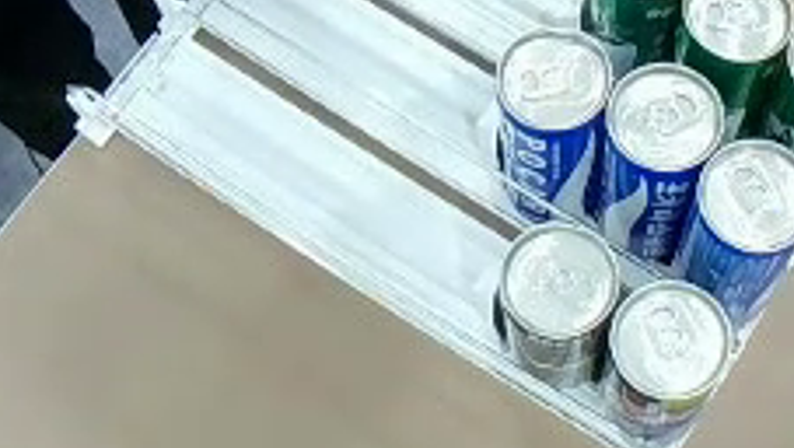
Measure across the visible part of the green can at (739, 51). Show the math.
Physical size ≈ 4.8 cm
Edges: (684, 20), (776, 71)
Size in the image = √((776 − 684)² + (71 − 20)²) = 105 px
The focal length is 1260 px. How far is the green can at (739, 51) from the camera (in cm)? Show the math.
Distance = focal length × physical size / size in the image = 1260 × 4.8 / 105 = 57.6 cm
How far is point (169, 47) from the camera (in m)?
0.708
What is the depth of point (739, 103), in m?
0.598
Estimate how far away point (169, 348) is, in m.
0.648
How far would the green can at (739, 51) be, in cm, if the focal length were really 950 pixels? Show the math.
Distance = focal length × physical size / size in the image = 950 × 4.8 / 105 = 43.4 cm
